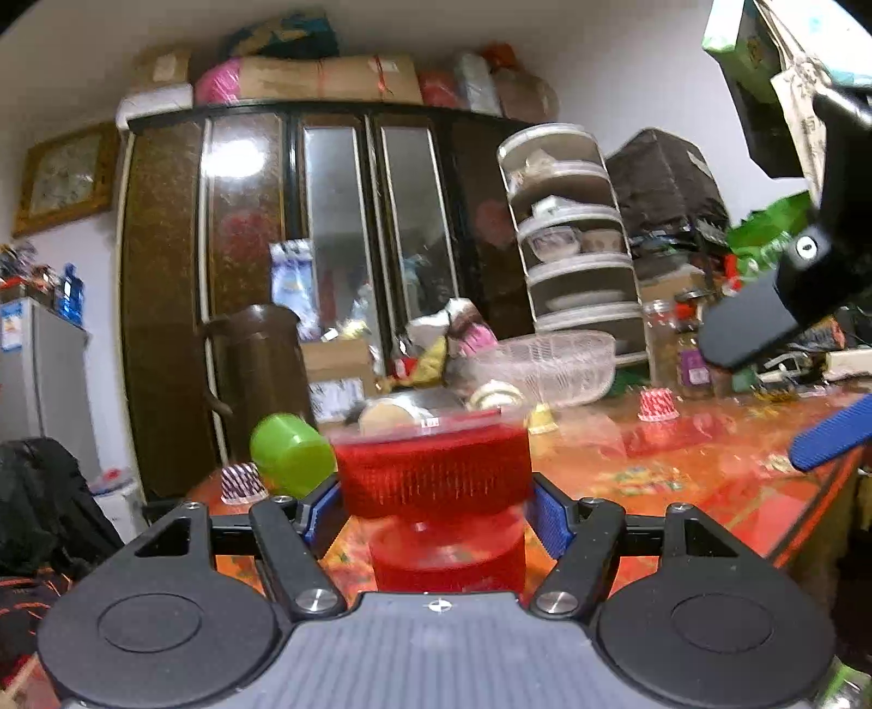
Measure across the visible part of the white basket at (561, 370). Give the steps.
Actual span ≈ 22.6 cm
Opposite edges: (469, 375), (615, 366)
Apparent span = √((615 - 469)² + (375 - 366)²) = 146 px
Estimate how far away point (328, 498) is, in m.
0.119
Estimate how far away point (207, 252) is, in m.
1.122
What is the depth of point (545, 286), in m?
0.780
